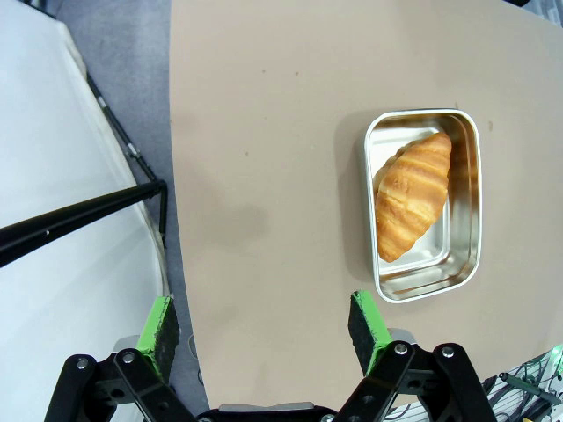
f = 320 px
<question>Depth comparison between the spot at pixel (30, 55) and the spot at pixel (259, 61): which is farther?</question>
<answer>The spot at pixel (30, 55)</answer>
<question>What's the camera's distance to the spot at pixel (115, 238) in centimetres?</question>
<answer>86.7 centimetres</answer>
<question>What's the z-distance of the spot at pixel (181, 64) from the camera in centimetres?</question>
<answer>30.1 centimetres</answer>
